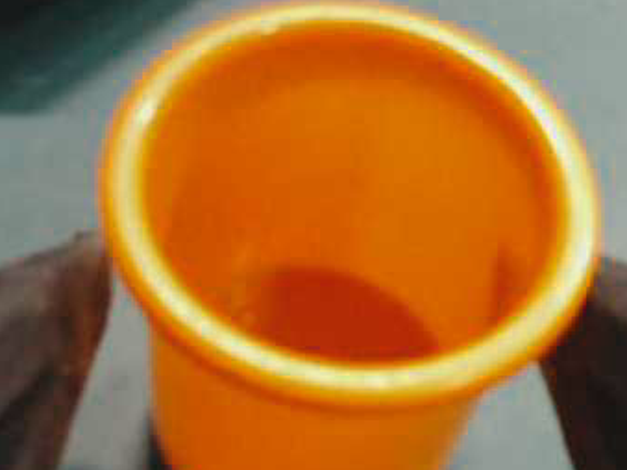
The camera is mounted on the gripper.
**Question:** At what distance from the camera does the cup at <346, 263> appear?
**Answer:** about 18.0 centimeters

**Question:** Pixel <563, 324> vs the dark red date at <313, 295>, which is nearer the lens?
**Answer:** not visible

